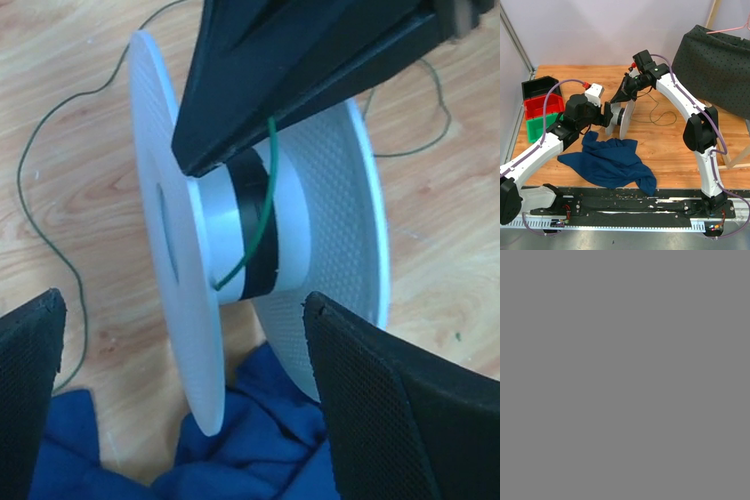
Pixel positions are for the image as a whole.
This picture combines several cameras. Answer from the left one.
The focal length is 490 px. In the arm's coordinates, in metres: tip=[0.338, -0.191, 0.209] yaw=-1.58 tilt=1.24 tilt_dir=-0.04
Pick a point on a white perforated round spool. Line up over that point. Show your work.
White perforated round spool: pixel (343, 206)
Spot straight below the gripper: (163, 370)
Gap right in the image ~ 0.065 m
Gap up in the image ~ 0.047 m
Image right, in the arm's axes = (cos(yaw), sin(yaw)) = (cos(-1.58), sin(-1.58)) = (-0.009, -1.000)
Image up, in the arm's axes = (-sin(yaw), cos(yaw)) = (1.000, -0.009)
Move = gap right * image right + gap up * image up = 0.065 * (-0.009, -1.000) + 0.047 * (1.000, -0.009) = (0.046, -0.065) m
New position = tip + move = (0.338, -0.191) + (0.046, -0.065) = (0.384, -0.256) m
Distance to move = sqrt(0.046**2 + (-0.065)**2) = 0.080 m
Lined up to begin with (within 0.02 m)? 0.080 >= 0.02, so no
